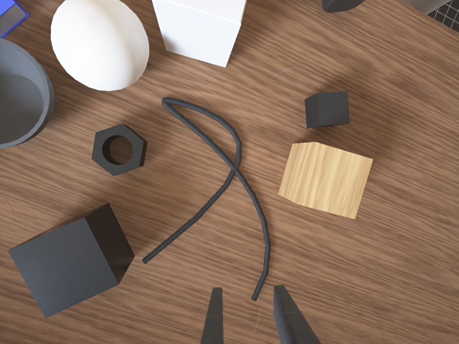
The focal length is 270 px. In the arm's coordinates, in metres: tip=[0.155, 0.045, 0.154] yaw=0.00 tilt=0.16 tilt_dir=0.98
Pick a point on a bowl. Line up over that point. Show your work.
Bowl: pixel (22, 95)
Where the gripper would land: (216, 212)
Offset right in the picture ~ -0.161 m
Offset up in the picture ~ 0.107 m
Picture right, in the arm's axes = (cos(yaw), sin(yaw)) = (cos(0.00), sin(0.00)) = (1.000, 0.000)
Picture up, in the arm's axes = (-sin(yaw), cos(yaw)) = (0.000, 1.000)
Move = offset right * picture right + offset up * picture up = -0.161 * (1.000, 0.000) + 0.107 * (0.000, 1.000) = (-0.161, 0.107) m
Target = tip + move = (0.155, 0.045) + (-0.161, 0.107) = (-0.006, 0.152) m
Distance to move = sqrt((-0.161)**2 + 0.107**2) = 0.193 m
Lined up already (within 0.02 m)? 0.193 >= 0.02, so no
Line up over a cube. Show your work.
Cube: pixel (327, 109)
Where the gripper would land: (216, 212)
Offset right in the picture ~ 0.097 m
Offset up in the picture ~ 0.092 m
Picture right, in the arm's axes = (cos(yaw), sin(yaw)) = (cos(0.00), sin(0.00)) = (1.000, 0.000)
Picture up, in the arm's axes = (-sin(yaw), cos(yaw)) = (0.000, 1.000)
Move = offset right * picture right + offset up * picture up = 0.097 * (1.000, 0.000) + 0.092 * (0.000, 1.000) = (0.097, 0.092) m
Target = tip + move = (0.155, 0.045) + (0.097, 0.092) = (0.252, 0.137) m
Distance to move = sqrt(0.097**2 + 0.092**2) = 0.134 m
Lined up already (within 0.02 m)? 0.134 >= 0.02, so no
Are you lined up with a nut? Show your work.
Nut: pixel (104, 146)
Where the gripper would land: (216, 212)
Offset right in the picture ~ -0.094 m
Offset up in the picture ~ 0.064 m
Picture right, in the arm's axes = (cos(yaw), sin(yaw)) = (cos(0.00), sin(0.00)) = (1.000, 0.000)
Picture up, in the arm's axes = (-sin(yaw), cos(yaw)) = (0.000, 1.000)
Move = offset right * picture right + offset up * picture up = -0.094 * (1.000, 0.000) + 0.064 * (0.000, 1.000) = (-0.094, 0.064) m
Target = tip + move = (0.155, 0.045) + (-0.094, 0.064) = (0.061, 0.109) m
Distance to move = sqrt((-0.094)**2 + 0.064**2) = 0.114 m
Lined up (within 0.02 m)? 0.114 >= 0.02, so no
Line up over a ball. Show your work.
Ball: pixel (100, 43)
Where the gripper would land: (216, 212)
Offset right in the picture ~ -0.078 m
Offset up in the picture ~ 0.130 m
Picture right, in the arm's axes = (cos(yaw), sin(yaw)) = (cos(0.00), sin(0.00)) = (1.000, 0.000)
Picture up, in the arm's axes = (-sin(yaw), cos(yaw)) = (0.000, 1.000)
Move = offset right * picture right + offset up * picture up = -0.078 * (1.000, 0.000) + 0.130 * (0.000, 1.000) = (-0.078, 0.130) m
Target = tip + move = (0.155, 0.045) + (-0.078, 0.130) = (0.077, 0.175) m
Distance to move = sqrt((-0.078)**2 + 0.130**2) = 0.152 m
Lined up already (within 0.02 m)? 0.152 >= 0.02, so no
